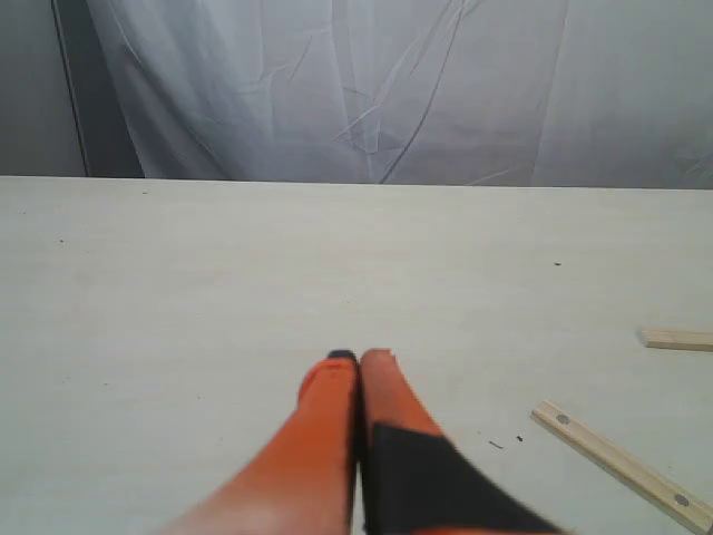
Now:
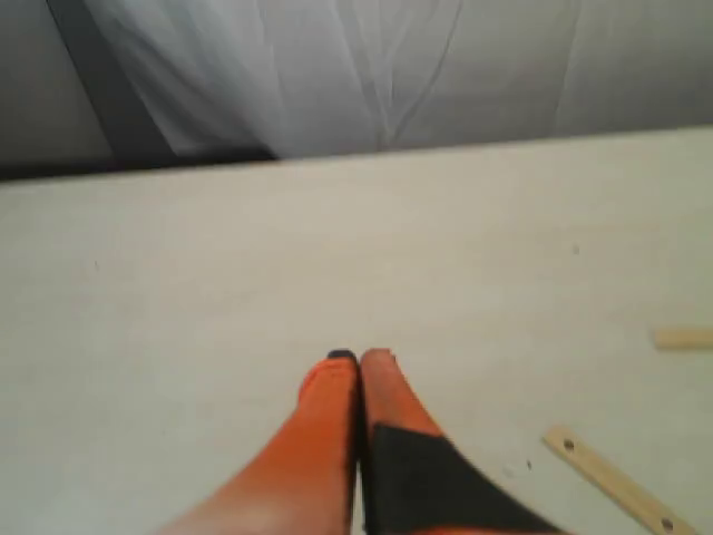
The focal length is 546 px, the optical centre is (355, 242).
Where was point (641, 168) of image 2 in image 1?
[618, 215]
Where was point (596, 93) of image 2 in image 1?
[571, 163]
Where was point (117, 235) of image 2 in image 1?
[84, 217]
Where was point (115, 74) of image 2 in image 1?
[111, 112]
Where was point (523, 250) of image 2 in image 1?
[506, 261]
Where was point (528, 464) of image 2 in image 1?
[519, 438]
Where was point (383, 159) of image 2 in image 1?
[368, 187]
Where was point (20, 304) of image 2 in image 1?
out of view
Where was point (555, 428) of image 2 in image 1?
[544, 403]
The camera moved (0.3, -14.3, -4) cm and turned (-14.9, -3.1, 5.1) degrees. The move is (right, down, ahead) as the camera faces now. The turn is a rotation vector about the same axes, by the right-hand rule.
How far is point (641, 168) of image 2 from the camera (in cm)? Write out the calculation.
Match in image 1: (618, 215)
Lens distortion: small
Corrected for the turn = (618, 215) rotated by (14.9, 3.1, -5.1) degrees = (661, 37)
Shift in y = 37 - 168 = -131 px
Pixels from centre = 37 - 242 = -205 px
Depth = (focal length * move down - pixels from centre * move ahead) / shift = (546 * (-14.3) - (-205) * (-4)) / (-131) = (-7807.8 - 820) / (-131) = -8627.8 / (-131) = 65.9 cm
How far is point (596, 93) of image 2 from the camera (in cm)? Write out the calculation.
Match in image 1: (571, 163)
Lens distortion: small
Corrected for the turn = (571, 163) rotated by (14.9, 3.1, -5.1) degrees = (610, -18)
Shift in y = -18 - 93 = -111 px
Pixels from centre = -18 - 242 = -260 px
Depth = (focal length * move down - pixels from centre * move ahead) / shift = (546 * (-14.3) - (-260) * (-4)) / (-111) = (-7807.8 - 1040) / (-111) = -8847.8 / (-111) = 79.7 cm
